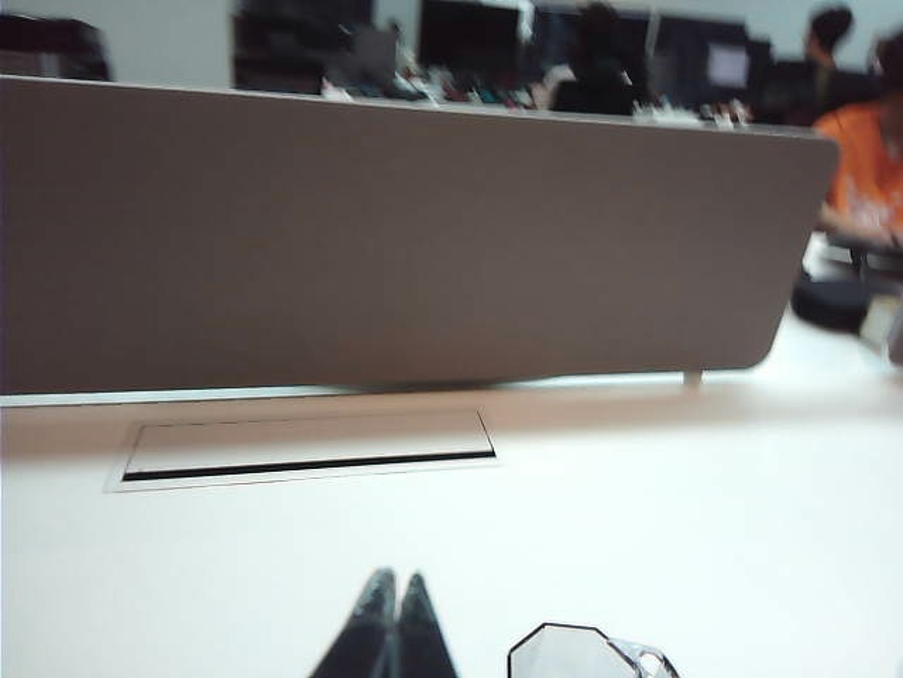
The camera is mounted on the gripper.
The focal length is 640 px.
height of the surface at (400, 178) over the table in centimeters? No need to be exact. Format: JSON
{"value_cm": 27}
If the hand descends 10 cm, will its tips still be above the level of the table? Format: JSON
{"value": true}
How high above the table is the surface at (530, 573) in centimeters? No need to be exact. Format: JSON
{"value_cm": 0}
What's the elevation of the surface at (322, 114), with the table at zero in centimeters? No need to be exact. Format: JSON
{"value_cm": 33}
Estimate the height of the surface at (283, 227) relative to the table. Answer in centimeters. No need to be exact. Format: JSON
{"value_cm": 22}
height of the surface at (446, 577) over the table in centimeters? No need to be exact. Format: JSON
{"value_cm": 0}
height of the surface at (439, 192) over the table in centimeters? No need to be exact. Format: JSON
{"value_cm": 26}
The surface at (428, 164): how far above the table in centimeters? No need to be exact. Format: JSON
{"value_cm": 29}
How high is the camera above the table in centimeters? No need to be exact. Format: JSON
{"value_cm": 43}
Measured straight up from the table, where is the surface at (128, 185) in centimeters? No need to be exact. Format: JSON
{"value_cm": 26}
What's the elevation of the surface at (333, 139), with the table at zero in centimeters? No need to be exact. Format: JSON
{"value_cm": 31}
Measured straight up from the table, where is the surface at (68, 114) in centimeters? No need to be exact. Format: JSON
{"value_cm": 32}
